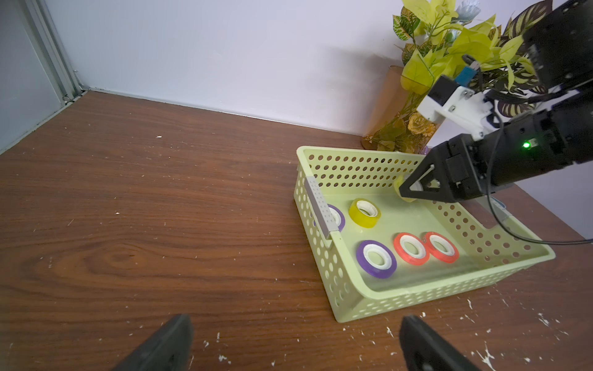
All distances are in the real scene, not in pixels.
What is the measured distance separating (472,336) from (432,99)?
11.12 inches

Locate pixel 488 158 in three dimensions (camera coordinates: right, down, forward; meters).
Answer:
(0.207, -0.044, 0.225)

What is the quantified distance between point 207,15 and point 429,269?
0.577m

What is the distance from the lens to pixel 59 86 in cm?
41.5

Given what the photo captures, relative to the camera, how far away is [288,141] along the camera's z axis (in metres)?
0.477

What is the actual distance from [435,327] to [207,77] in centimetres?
58.9

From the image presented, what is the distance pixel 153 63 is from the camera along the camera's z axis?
442 millimetres

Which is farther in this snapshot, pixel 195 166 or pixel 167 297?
pixel 195 166

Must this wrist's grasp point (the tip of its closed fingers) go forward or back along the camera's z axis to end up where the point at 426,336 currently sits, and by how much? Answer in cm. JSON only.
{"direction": "back", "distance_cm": 1.9}

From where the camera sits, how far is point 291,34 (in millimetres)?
440

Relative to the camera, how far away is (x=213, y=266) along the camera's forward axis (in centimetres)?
23.5

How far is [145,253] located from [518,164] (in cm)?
39.6

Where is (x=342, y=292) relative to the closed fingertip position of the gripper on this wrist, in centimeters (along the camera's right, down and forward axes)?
(4.4, 3.3, 10.7)

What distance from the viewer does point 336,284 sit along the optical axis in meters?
0.211

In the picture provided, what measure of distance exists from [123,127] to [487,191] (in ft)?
1.806

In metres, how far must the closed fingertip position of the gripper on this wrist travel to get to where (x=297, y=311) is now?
0.141

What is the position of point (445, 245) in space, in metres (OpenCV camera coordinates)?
(0.246, 0.068, 0.345)

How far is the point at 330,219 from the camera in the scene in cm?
20.8

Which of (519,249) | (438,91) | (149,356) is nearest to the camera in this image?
(149,356)

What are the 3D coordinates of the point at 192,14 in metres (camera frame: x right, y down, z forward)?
(-0.202, -0.336, 0.400)

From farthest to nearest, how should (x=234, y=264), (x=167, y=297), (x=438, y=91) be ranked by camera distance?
(x=438, y=91), (x=234, y=264), (x=167, y=297)

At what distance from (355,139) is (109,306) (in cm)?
55.6

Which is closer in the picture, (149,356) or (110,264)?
(149,356)

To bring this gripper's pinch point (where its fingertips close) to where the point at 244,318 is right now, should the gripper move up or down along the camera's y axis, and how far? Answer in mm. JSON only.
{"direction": "down", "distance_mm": 59}

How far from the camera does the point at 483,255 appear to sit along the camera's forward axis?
0.332 m

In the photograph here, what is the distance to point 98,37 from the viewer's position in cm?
40.3
